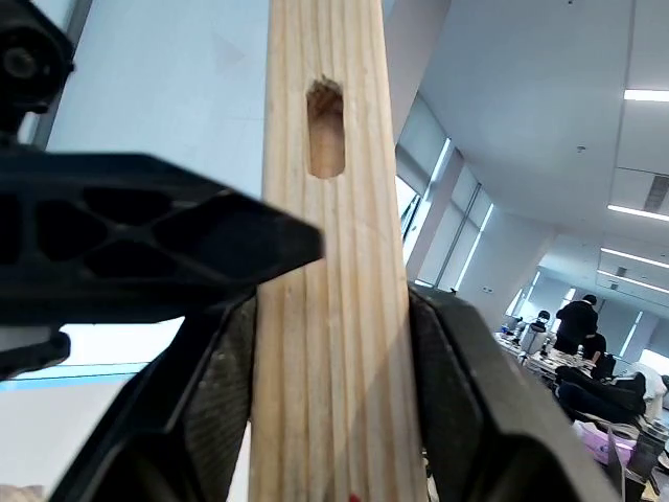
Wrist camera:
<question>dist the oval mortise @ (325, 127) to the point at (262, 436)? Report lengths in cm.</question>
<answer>9.2 centimeters</answer>
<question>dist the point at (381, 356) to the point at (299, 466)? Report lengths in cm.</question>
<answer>3.1 centimeters</answer>
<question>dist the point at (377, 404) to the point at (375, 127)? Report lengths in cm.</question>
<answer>7.8 centimeters</answer>
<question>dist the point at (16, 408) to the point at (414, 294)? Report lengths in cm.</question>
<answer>61.4 centimeters</answer>
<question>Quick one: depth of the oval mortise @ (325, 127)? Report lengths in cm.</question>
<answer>10.5 centimeters</answer>
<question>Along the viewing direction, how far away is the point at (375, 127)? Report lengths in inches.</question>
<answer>3.8 inches</answer>
